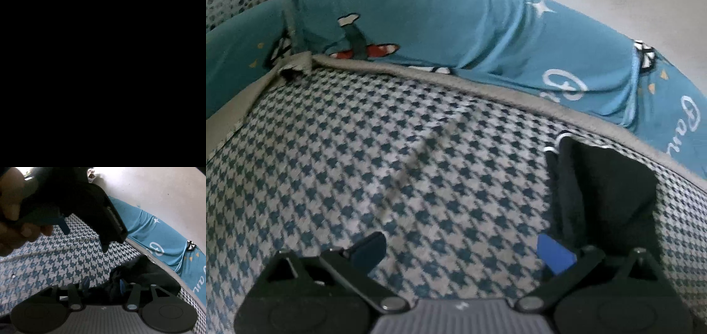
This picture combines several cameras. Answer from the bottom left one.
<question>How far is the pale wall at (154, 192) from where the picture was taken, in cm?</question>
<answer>41.5 centimetres.</answer>
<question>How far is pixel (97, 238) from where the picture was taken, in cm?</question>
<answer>34.1 centimetres.</answer>
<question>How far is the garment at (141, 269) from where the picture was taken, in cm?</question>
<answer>22.4 centimetres.</answer>
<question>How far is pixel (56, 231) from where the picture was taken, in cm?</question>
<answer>29.2 centimetres.</answer>
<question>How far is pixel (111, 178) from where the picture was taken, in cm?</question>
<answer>56.1 centimetres.</answer>
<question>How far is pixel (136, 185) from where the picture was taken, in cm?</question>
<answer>47.0 centimetres.</answer>
